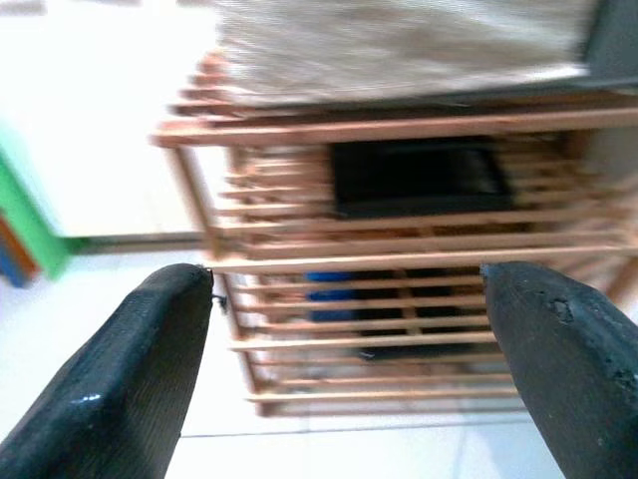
### Estimate the distance that separates pixel 391,100 and pixel 352,348. Report lengths in m. Just the number.
0.573

### Estimate the distance that separates pixel 139,386 and pixel 353,64. Report lengths in m. Just the number.
0.346

### Estimate the distance that separates pixel 137,323 and pixel 274,122. Report lengths in m. Just the number.
0.347

### Which is at a greater distance from the camera, pixel 352,348 or pixel 308,66?
pixel 352,348

